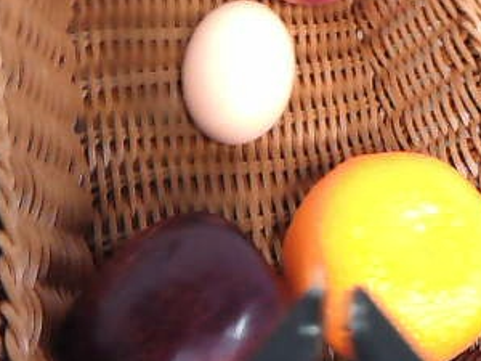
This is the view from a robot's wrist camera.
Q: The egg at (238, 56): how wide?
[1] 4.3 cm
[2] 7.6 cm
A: [1]
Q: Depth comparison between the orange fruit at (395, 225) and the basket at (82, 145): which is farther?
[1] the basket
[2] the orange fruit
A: [1]
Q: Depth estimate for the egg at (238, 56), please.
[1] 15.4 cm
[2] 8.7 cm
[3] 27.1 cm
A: [3]
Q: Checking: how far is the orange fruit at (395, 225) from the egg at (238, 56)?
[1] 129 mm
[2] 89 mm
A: [2]
